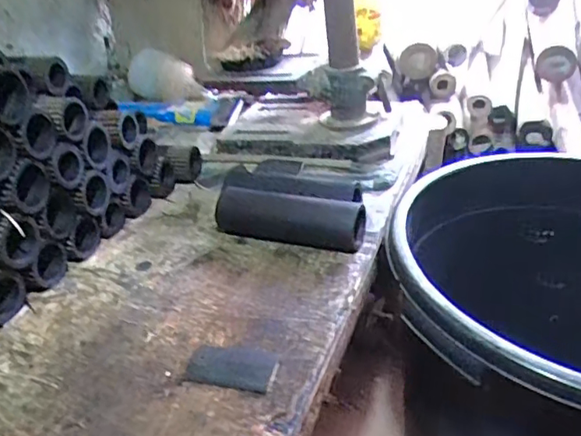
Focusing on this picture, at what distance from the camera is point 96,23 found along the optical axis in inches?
45.35

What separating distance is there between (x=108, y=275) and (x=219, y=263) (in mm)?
126

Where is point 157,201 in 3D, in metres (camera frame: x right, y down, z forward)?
(-0.190, -0.024, 0.821)

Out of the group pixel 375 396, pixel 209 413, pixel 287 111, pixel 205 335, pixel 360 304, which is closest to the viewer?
pixel 209 413

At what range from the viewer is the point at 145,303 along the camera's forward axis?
61.1cm

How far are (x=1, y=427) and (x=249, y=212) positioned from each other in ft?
1.124

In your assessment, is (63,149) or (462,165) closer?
(63,149)

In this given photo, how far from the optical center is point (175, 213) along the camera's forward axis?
2.581 ft

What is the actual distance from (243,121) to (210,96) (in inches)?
6.61

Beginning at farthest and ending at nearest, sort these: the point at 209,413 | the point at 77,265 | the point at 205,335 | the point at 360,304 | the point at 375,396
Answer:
the point at 375,396 → the point at 77,265 → the point at 360,304 → the point at 205,335 → the point at 209,413

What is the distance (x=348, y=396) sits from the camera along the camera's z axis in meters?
1.112

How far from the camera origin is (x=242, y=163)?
869 millimetres

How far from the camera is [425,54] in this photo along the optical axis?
3.491 ft

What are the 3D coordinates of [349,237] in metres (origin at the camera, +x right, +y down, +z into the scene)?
(0.067, 0.023, 0.657)

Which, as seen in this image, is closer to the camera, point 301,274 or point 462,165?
point 301,274

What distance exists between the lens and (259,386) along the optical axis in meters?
0.496

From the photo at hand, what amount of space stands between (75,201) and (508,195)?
604 millimetres

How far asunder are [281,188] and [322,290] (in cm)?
17.3

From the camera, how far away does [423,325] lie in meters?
0.569

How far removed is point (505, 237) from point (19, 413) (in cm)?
69.6

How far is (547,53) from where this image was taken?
1040 mm

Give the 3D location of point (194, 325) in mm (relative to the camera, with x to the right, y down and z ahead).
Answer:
(-96, 108, 574)

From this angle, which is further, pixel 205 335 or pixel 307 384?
pixel 205 335
